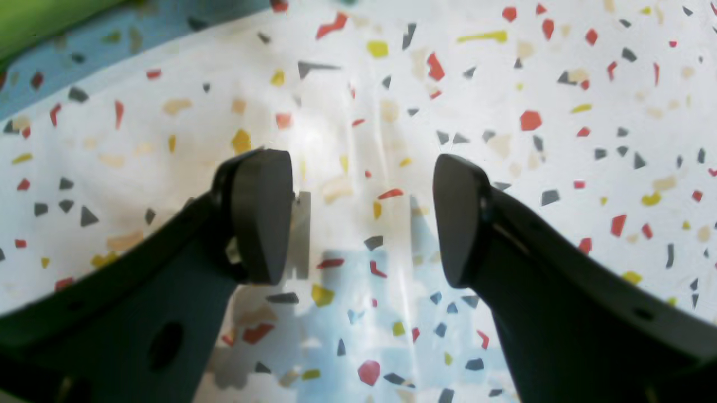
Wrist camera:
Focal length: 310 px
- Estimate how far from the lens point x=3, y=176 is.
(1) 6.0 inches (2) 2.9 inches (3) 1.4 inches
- 1
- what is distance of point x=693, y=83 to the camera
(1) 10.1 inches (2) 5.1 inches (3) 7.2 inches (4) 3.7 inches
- 3
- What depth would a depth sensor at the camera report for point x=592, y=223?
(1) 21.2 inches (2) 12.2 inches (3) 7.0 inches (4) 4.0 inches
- 3
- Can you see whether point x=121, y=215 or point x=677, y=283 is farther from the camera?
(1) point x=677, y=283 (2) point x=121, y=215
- 1
